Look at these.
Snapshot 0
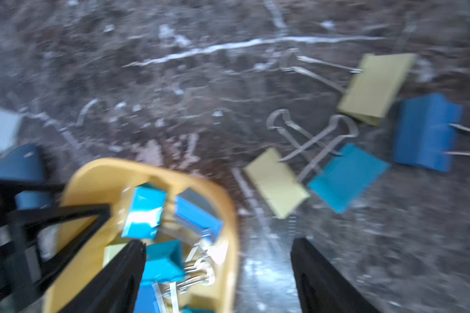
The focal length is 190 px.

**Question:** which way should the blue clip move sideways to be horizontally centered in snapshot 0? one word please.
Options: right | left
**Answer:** left

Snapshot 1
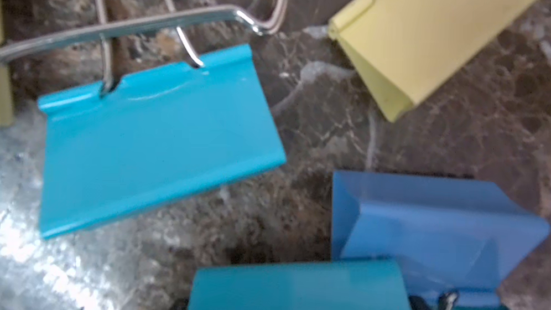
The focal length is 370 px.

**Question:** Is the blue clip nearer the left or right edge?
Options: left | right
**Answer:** left

